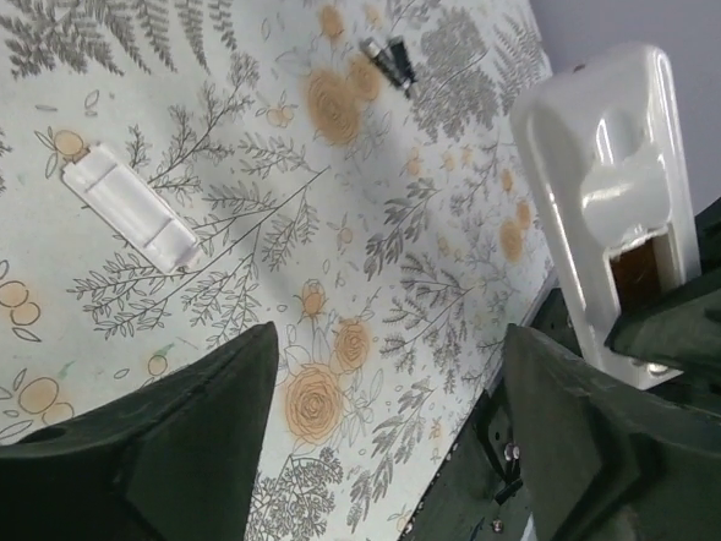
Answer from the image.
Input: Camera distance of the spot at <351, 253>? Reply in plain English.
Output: Roughly 315 mm from the viewpoint.
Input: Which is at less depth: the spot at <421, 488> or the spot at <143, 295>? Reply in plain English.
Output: That would be the spot at <143, 295>.
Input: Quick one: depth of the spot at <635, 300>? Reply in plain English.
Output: 181 mm from the camera.
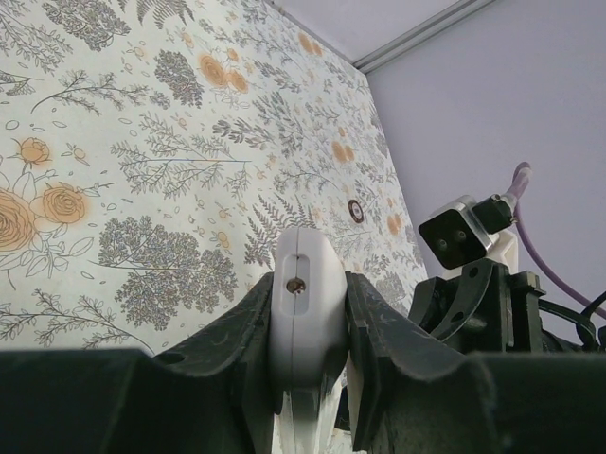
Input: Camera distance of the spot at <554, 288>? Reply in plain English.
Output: Roughly 709 mm from the viewpoint.
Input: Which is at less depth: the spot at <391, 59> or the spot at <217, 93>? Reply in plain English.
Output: That would be the spot at <217, 93>.
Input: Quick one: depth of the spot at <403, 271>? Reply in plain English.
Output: 725 mm from the camera.
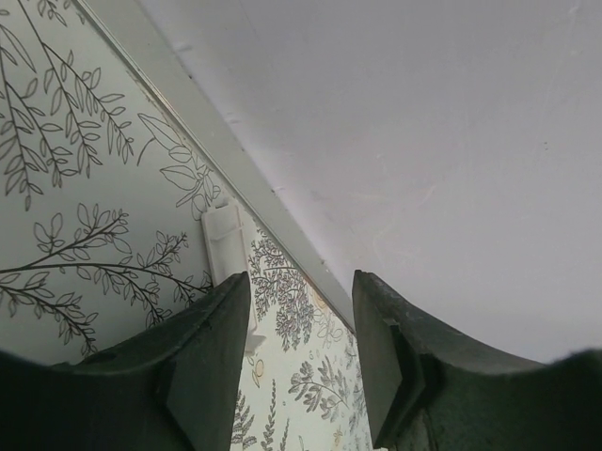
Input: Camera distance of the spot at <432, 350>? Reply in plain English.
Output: Roughly 76 mm from the viewpoint.
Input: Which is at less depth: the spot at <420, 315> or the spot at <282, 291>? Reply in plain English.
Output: That would be the spot at <420, 315>.
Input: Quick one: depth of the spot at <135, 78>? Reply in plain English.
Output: 117 mm from the camera.
